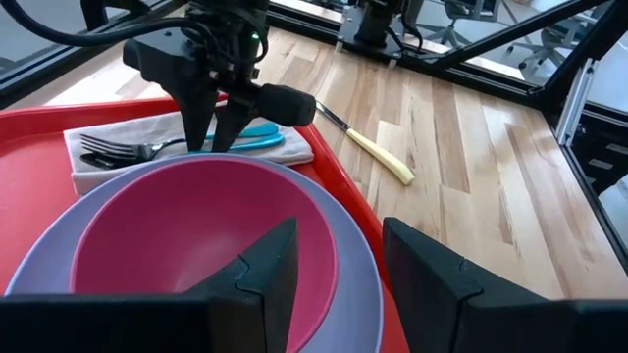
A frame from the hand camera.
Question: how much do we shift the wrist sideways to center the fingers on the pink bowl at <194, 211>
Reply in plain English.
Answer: The lateral move that lines the hand up with the pink bowl at <194, 211> is 4.1 inches to the left.

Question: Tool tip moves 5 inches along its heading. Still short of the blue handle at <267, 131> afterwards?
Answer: Yes

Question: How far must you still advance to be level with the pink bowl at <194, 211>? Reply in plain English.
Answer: The pink bowl at <194, 211> lies ahead of the gripper tips, along the gripper axis, by 4.9 inches.

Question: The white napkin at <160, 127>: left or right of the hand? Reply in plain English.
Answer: With respect to the fingers, the white napkin at <160, 127> is located on the left.

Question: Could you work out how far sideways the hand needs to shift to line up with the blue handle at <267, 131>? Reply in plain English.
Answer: To line the gripper up with the blue handle at <267, 131>, it needs to move 2.7 inches to the left.

